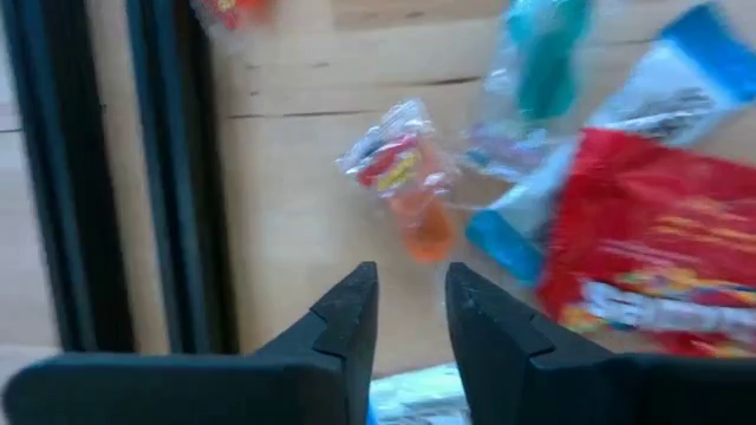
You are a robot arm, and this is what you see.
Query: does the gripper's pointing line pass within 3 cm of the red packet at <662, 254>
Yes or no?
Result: No.
